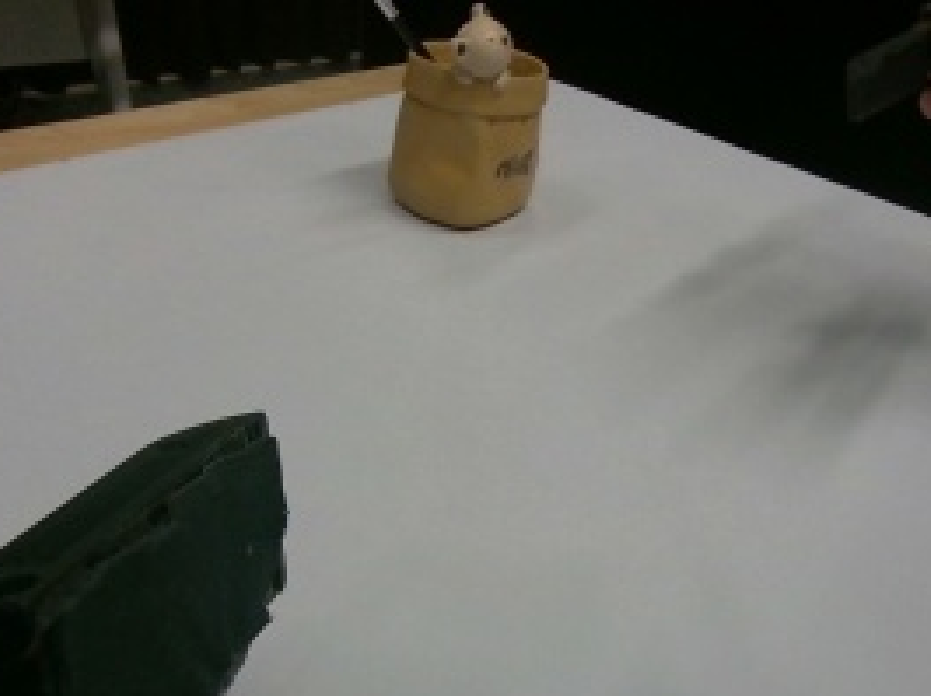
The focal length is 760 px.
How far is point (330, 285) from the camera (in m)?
0.34
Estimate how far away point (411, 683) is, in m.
0.20
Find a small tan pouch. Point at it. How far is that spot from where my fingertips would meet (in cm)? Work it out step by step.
Where the fingertips would meet: pixel (642, 470), depth: about 11.4 cm
Small tan pouch: pixel (460, 173), depth: about 38.9 cm
Ahead = object depth - fingertip depth = 38.9 - 11.4 = 27.5 cm
Right of the fingertips: about -7.0 cm
Down from the fingertips: about -13.4 cm
Straight-line distance = sqrt(ahead^2 + right^2 + down^2) = sqrt(27.5^2 + (-7.0)^2 + (-13.4)^2) = 31.4 cm
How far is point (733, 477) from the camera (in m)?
0.29
